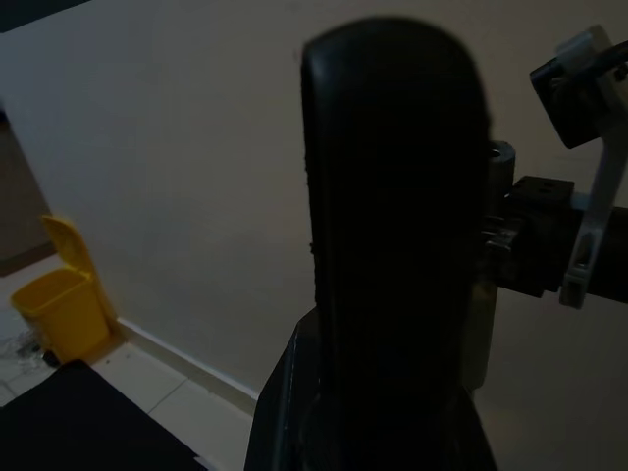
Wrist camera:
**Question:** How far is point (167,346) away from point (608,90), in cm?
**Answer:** 117.2 centimetres

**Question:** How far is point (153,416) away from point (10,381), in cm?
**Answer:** 52.2 centimetres

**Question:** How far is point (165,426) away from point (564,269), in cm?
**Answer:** 104.6 centimetres

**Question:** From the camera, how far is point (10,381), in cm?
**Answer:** 117.9 centimetres

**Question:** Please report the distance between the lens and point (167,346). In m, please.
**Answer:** 1.122 metres

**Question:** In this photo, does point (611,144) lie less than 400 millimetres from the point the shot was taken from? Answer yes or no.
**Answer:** Yes

